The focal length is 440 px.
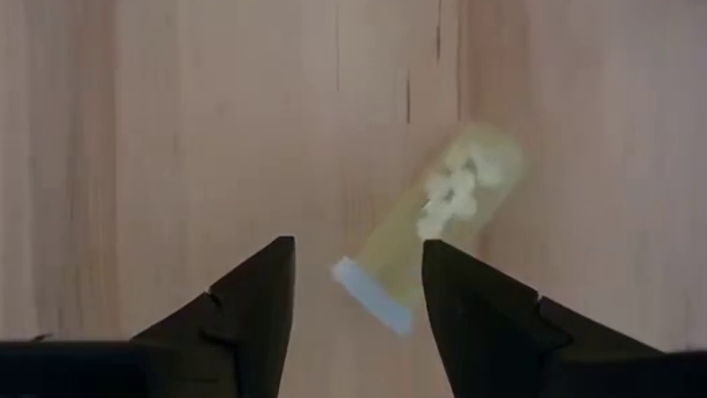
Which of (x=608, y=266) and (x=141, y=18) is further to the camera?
(x=608, y=266)

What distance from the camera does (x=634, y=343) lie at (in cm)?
6.3

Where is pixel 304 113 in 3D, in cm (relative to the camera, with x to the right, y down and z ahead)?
(-1.5, -2.7, 13.5)

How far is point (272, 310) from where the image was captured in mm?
78

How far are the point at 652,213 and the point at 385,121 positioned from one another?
0.311 ft

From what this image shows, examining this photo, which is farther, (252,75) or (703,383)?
(252,75)

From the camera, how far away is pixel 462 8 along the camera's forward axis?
140 millimetres

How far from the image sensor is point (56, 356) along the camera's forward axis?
0.03 m

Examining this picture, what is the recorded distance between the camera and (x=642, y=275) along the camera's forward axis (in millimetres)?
152

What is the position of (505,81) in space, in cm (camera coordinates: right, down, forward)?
(4.9, -3.8, 14.3)

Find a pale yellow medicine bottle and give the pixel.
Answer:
(439, 222)

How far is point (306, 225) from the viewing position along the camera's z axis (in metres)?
0.14

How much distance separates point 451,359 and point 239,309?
0.153 ft

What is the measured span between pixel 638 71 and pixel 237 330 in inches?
6.04

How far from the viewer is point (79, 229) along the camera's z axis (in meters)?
0.13

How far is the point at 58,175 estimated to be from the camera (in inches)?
4.97

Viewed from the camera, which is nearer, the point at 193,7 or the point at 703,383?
the point at 703,383

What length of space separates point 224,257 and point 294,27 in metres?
0.07
